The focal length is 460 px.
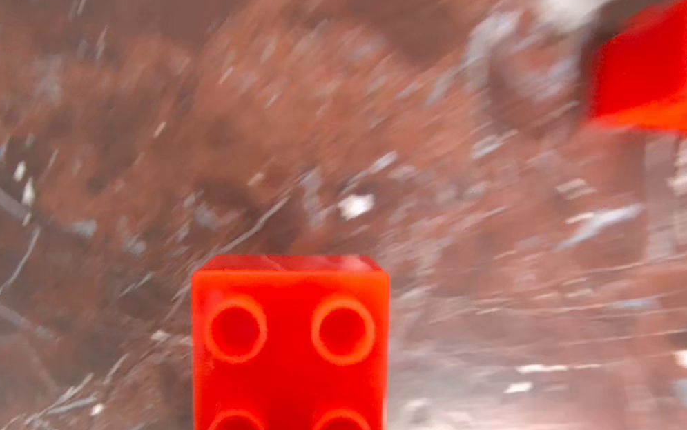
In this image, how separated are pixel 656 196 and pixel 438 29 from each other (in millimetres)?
73

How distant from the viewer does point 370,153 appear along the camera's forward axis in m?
0.126

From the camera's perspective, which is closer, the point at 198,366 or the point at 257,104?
the point at 198,366

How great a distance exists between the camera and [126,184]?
0.116 metres

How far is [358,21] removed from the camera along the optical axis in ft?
0.410

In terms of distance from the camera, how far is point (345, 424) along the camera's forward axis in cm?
7.2

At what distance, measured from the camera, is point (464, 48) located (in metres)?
0.129

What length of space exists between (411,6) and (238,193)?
64 mm

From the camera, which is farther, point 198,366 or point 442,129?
point 442,129

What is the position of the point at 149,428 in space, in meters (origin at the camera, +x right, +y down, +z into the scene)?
(-0.053, 0.054, 0.117)

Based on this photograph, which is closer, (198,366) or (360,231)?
(198,366)

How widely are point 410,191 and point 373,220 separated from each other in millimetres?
12

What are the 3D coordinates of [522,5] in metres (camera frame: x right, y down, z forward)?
(0.046, -0.050, 0.132)

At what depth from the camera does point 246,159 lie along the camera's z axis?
0.397ft

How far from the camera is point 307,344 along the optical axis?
7.0 cm

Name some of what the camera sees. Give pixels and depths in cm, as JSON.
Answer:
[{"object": "held red brick", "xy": [289, 410], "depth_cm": 7.0}]

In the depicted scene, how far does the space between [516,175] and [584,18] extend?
4.2cm

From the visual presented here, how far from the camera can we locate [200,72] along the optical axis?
11.9 centimetres
